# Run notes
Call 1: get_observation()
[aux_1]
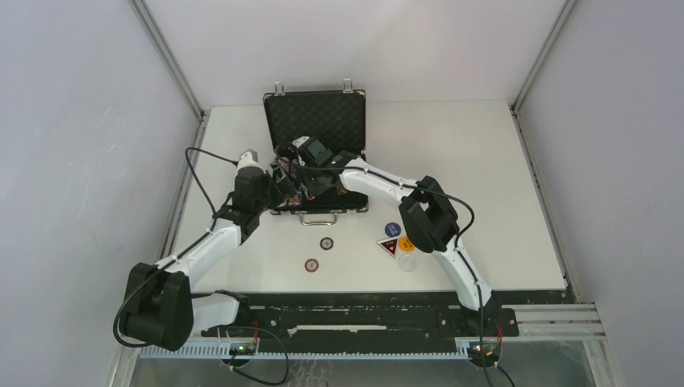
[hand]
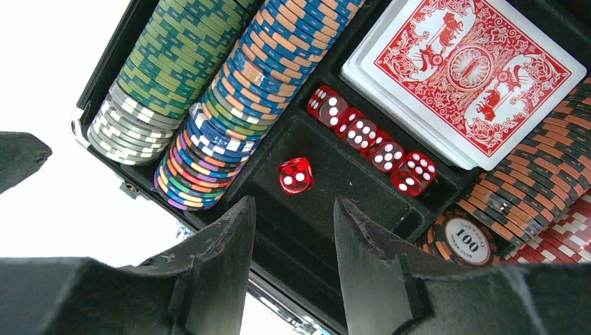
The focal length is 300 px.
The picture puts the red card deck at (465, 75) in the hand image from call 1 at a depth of 0.146 m.
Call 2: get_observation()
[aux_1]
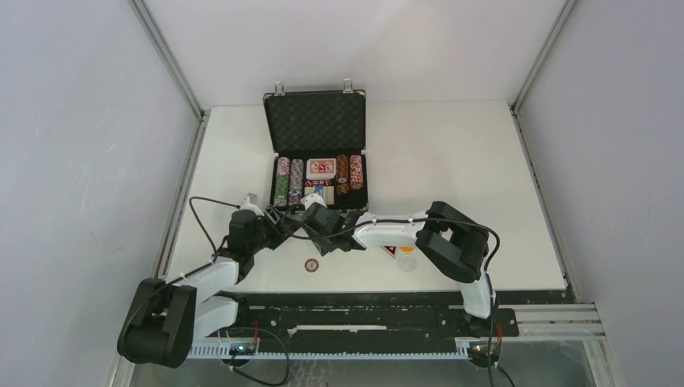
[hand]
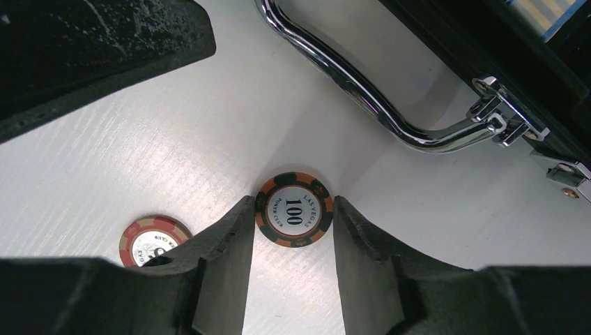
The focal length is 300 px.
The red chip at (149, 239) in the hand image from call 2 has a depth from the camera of 0.157 m.
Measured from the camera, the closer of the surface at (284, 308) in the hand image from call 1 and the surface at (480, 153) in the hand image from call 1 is the surface at (480, 153) in the hand image from call 1.
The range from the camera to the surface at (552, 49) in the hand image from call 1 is 0.140 m.
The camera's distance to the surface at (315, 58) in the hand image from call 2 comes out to 0.129 m.
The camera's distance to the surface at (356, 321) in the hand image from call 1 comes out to 0.096 m.
